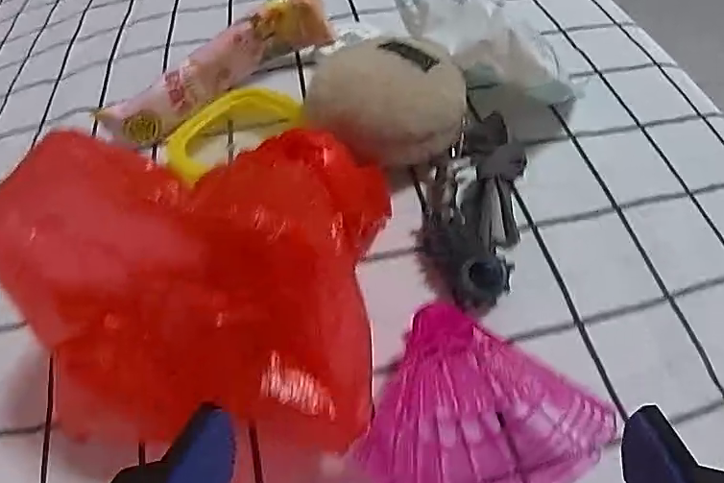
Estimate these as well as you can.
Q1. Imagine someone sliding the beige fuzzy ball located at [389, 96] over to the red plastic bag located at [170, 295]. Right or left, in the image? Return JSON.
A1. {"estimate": "left"}

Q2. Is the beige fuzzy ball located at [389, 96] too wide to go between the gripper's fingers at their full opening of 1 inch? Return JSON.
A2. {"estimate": true}

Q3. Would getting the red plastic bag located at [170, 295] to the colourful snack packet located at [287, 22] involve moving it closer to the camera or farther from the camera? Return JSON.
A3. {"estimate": "farther"}

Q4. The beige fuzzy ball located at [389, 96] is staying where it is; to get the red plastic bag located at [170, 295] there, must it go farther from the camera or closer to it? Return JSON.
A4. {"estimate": "farther"}

